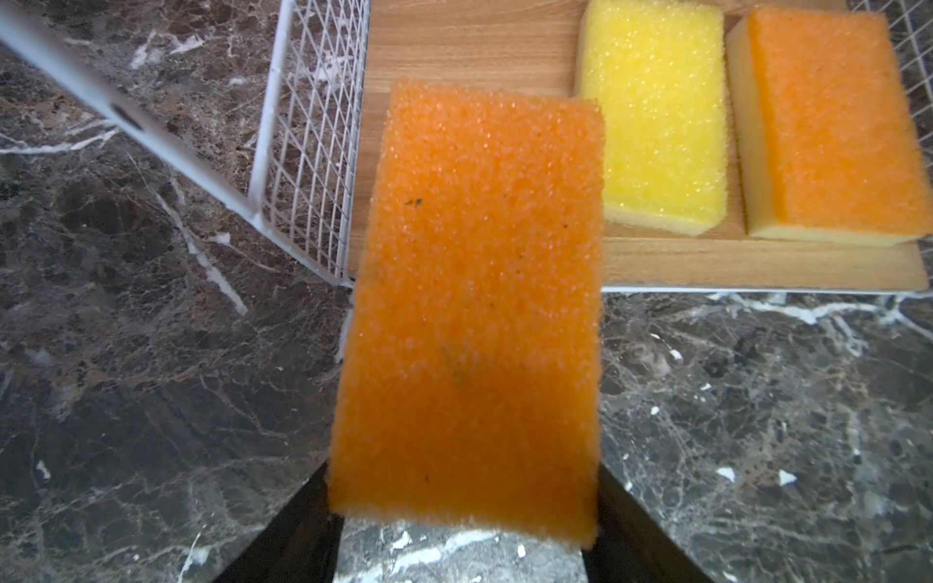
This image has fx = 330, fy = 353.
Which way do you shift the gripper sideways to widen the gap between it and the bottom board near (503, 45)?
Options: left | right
left

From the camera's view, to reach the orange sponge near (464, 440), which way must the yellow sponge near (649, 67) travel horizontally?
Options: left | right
left

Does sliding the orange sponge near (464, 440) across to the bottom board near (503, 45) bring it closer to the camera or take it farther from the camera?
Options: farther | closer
farther

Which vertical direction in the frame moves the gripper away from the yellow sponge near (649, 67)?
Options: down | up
down

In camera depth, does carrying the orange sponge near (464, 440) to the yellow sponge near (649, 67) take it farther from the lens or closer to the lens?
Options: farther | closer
farther

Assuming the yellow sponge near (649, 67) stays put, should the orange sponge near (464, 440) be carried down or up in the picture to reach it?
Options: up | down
up

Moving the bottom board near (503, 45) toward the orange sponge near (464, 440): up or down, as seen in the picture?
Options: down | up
down

